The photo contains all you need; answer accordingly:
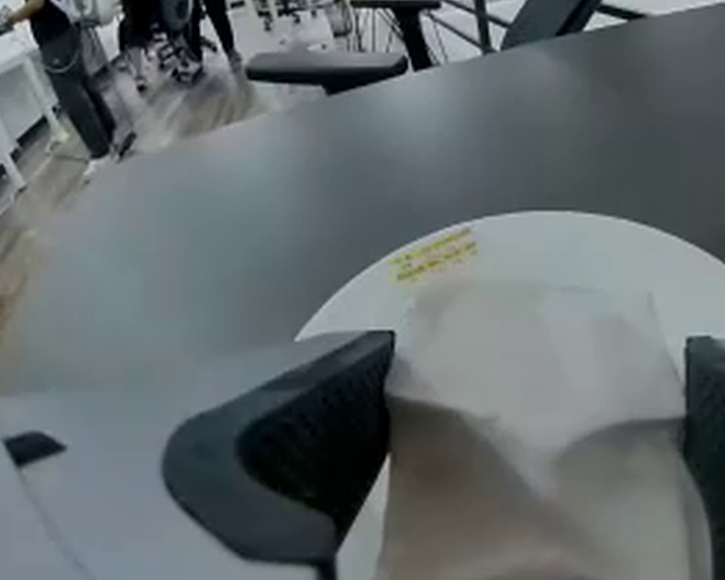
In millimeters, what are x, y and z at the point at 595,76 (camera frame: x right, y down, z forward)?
(180, -167, 270)

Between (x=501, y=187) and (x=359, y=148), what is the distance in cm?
11.8

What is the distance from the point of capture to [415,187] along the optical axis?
248mm

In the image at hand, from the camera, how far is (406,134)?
29.3 cm

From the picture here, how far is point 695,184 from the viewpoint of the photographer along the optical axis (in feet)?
0.55

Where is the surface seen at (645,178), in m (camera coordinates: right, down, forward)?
(0.149, -0.053, 0.185)

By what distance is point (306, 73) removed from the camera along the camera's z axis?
1.939 ft

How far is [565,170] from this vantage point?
213 mm

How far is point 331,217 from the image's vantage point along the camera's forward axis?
25.4 cm

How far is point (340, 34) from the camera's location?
3.56m

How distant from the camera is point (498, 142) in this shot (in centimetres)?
25.1

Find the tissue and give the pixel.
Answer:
[523, 528]
